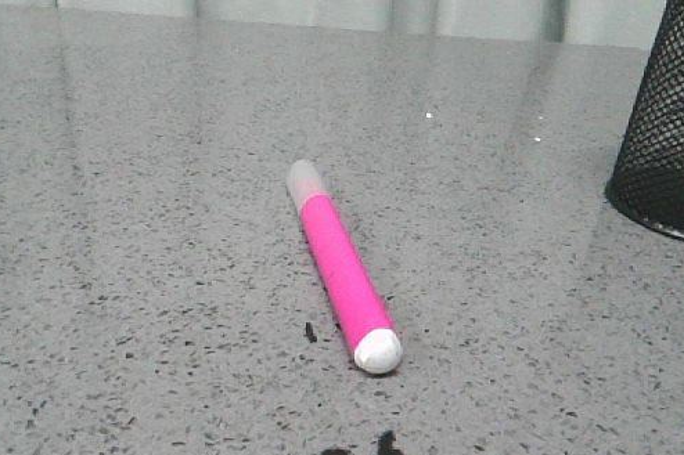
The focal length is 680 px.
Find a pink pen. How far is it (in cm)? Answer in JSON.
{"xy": [342, 271], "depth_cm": 23.6}
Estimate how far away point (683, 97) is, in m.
0.290
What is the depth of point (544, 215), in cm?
31.4
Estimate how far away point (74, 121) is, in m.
0.358
